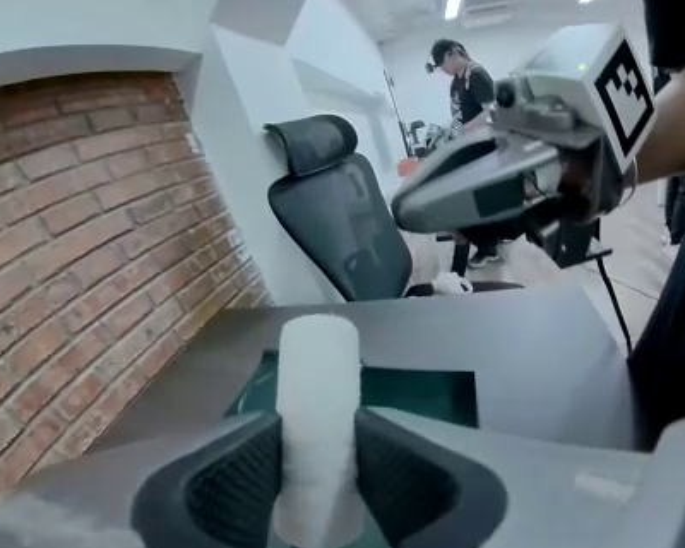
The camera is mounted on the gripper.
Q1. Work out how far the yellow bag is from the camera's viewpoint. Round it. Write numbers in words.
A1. Not visible

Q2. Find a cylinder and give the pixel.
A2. (x=315, y=427)

